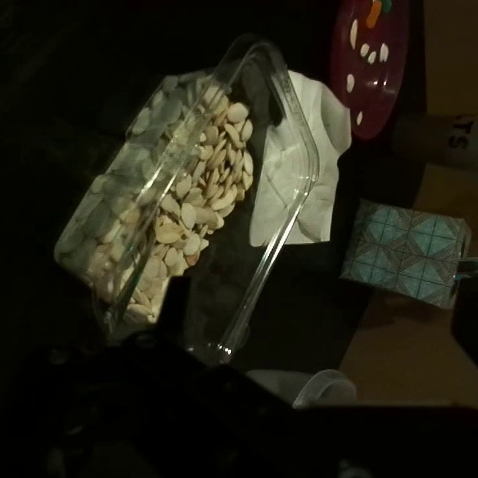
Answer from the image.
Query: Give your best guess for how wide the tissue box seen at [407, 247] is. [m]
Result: 0.128
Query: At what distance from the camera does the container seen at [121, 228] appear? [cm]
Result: 25.4
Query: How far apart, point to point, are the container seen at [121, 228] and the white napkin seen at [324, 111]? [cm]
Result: 29.2
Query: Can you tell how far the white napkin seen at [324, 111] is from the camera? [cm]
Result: 47.5
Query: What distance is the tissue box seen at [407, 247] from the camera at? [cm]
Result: 58.9
